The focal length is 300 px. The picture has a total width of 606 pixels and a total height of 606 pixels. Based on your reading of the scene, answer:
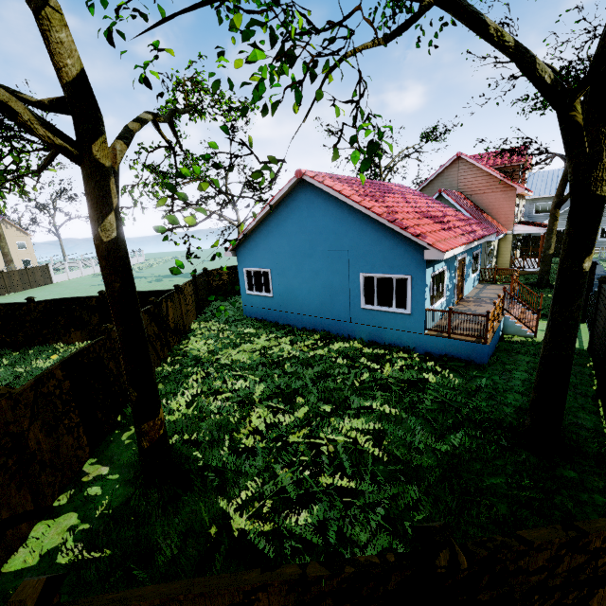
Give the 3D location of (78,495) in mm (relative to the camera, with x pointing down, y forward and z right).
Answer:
(3818, 6004, -4456)

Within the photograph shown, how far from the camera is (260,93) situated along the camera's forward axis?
2691 mm

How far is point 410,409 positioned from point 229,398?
198 inches

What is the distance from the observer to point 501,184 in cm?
2289

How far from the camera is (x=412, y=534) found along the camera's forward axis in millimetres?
4852

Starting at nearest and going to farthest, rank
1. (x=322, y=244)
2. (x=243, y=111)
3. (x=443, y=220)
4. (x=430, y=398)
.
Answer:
(x=243, y=111) → (x=430, y=398) → (x=322, y=244) → (x=443, y=220)

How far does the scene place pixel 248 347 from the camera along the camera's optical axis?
12.6m

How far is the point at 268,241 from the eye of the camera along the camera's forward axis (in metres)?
14.7

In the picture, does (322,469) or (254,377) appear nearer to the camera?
(322,469)

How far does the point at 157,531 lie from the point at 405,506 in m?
4.25

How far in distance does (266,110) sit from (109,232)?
9.85 ft

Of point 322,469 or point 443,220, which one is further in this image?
point 443,220

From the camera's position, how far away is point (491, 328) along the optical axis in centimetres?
1040

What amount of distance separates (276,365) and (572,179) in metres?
8.82

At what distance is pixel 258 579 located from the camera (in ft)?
7.11

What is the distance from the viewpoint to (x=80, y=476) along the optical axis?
6457 mm

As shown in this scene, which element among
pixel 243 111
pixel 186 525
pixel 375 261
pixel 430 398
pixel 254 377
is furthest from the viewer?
pixel 375 261

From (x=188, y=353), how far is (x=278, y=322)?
4.75 metres

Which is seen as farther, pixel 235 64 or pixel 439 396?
pixel 439 396

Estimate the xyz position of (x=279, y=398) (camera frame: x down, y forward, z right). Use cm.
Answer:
(288, 917, -70)

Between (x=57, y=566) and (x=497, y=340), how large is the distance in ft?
43.3

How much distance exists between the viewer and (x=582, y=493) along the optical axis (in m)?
5.30

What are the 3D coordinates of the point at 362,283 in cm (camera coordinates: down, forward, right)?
(-76, 1194, 233)
